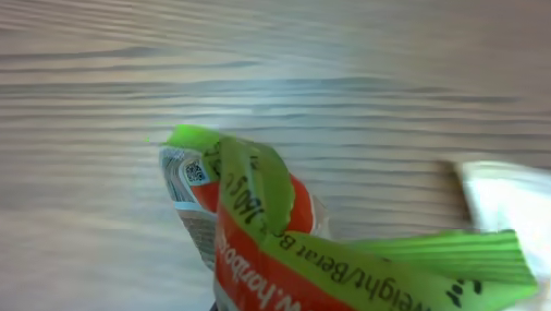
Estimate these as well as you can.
Q: Is the packet at 347,261 located more distant from the camera compared to the surface at 17,99? Answer yes or no.
A: No.
Q: Is the surface at 453,80 nearer to the camera than the surface at 284,289, or the other way round? Use a full sentence.
A: In this photo, of the surface at 284,289 and the surface at 453,80, the one closer to the camera is the surface at 284,289.
Q: distance camera the surface at 317,117
Use a full sentence.
A: The surface at 317,117 appears at a camera distance of 25.2cm.
Q: dist the surface at 8,36 to the packet at 347,261? Use a full sentence.
A: The straight-line distance between the surface at 8,36 and the packet at 347,261 is 28.2cm.
Q: distance camera the surface at 8,36
Use a full sentence.
A: Measured from the camera, the surface at 8,36 is 23.9cm away.
Q: What depth does the camera see the surface at 171,45 at? Use a full sentence.
A: The range from the camera to the surface at 171,45 is 24.6cm.
